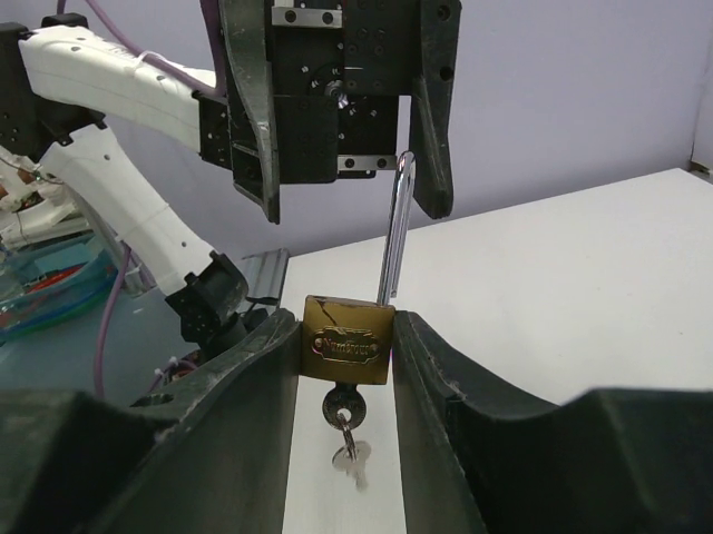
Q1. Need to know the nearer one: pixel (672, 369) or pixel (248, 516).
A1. pixel (248, 516)

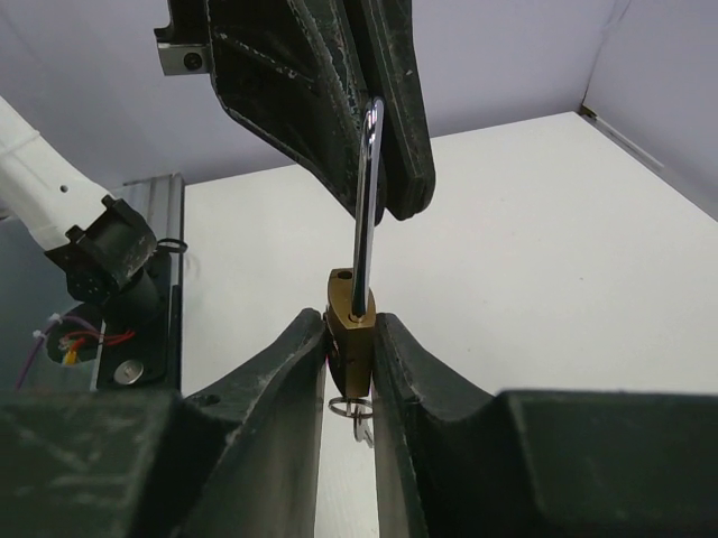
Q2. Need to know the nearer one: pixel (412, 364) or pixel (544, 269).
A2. pixel (412, 364)

